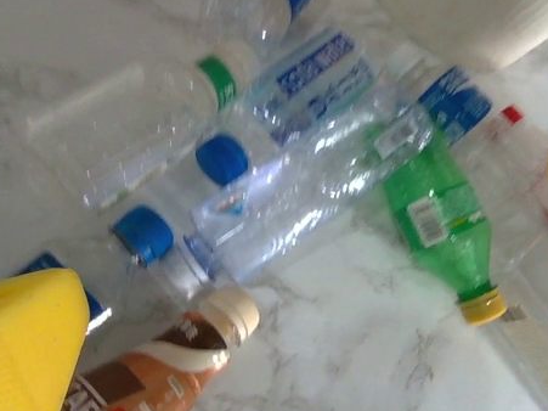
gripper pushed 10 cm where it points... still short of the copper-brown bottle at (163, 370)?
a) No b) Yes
a) No
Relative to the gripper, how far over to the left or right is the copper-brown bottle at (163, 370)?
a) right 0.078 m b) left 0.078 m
b) left 0.078 m
